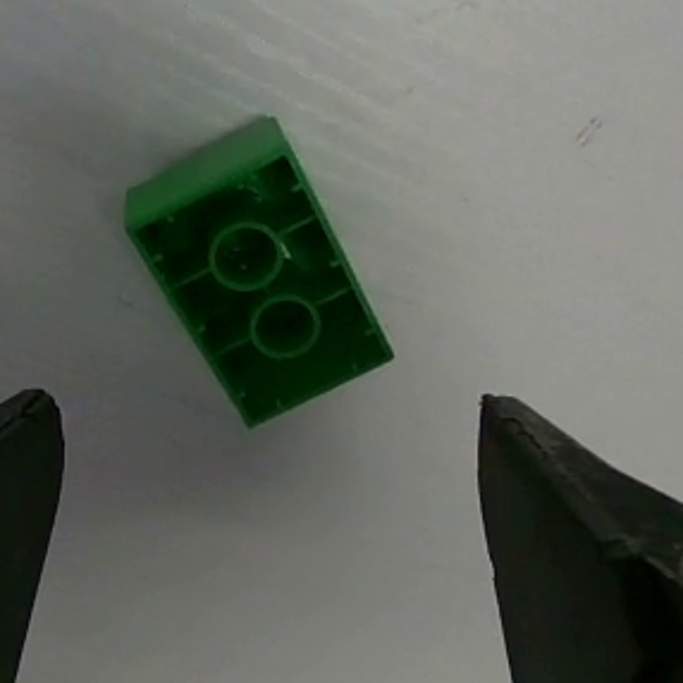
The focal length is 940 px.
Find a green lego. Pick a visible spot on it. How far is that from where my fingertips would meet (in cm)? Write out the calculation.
Where the fingertips would meet: pixel (265, 415), depth ≈ 14.9 cm
Green lego: pixel (230, 230), depth ≈ 16.3 cm
Forward = object depth − fingertip depth = 16.3 − 14.9 = 1.4 cm
Right of the fingertips ≈ -0.7 cm
Down from the fingertips ≈ -3.0 cm
Total distance = √(forward² + right² + down²) = √(1.4² + (-0.7)² + (-3.0)²) = 3.4 cm
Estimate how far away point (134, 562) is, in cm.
22.0
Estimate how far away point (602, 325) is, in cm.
20.9
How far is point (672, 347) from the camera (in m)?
0.21
